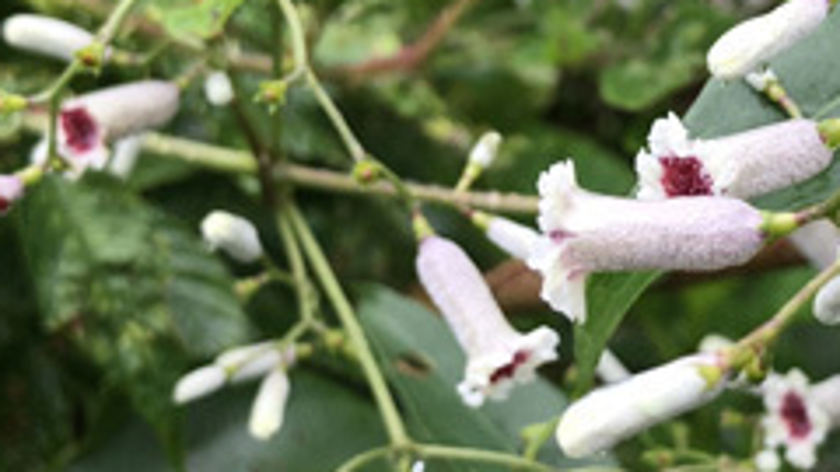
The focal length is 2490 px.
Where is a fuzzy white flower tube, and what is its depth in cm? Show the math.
Pixel: (631, 236)
Endpoints: (533, 246), (764, 229)
Apparent size = sqrt((764 - 533)^2 + (246 - 229)^2) = 232 px
Physical size ≈ 1.1 cm
Depth = focal length * physical size / apparent size = 2490 * 1.1 / 232 = 11.8 cm
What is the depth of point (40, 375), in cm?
16.0
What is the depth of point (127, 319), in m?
0.148
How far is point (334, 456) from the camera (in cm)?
15.6
